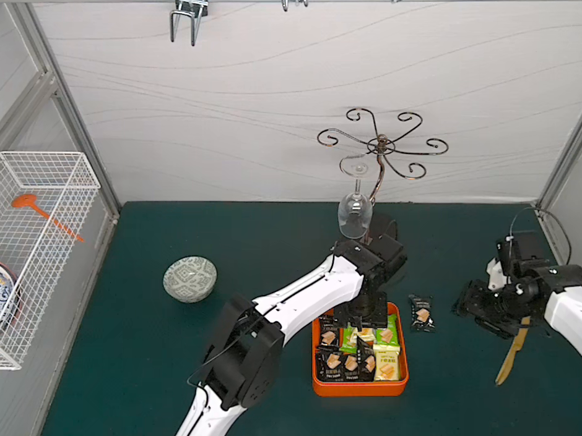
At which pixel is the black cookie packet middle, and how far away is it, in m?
(361, 364), 0.903 m
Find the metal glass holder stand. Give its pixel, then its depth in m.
(374, 250), 0.789 m
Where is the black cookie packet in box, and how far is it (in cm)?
(330, 363), 90.7 cm
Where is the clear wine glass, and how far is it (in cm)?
(353, 215), 91.4 cm
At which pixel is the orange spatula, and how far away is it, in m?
(27, 201), 0.792 m
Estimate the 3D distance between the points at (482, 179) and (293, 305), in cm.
81.0
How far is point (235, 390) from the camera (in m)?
0.58
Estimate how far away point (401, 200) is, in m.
1.27
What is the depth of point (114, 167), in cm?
115.9
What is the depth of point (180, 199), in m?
1.25
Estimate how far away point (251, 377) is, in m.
0.57
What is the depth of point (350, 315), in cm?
83.8
